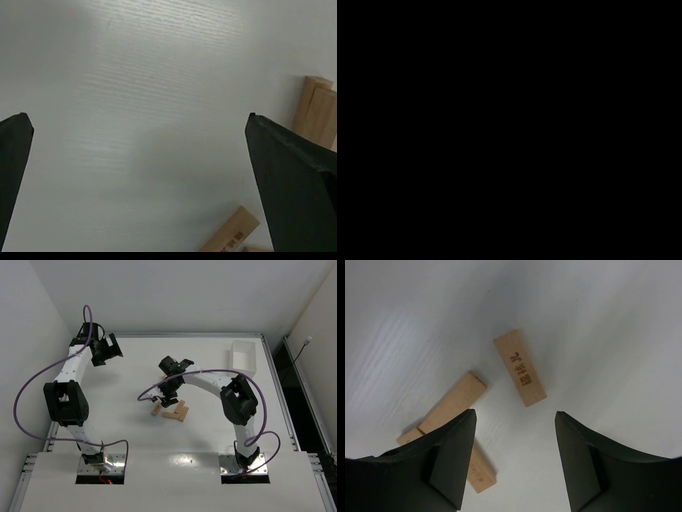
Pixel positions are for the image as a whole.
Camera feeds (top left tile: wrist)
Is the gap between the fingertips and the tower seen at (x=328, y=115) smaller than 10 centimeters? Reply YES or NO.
NO
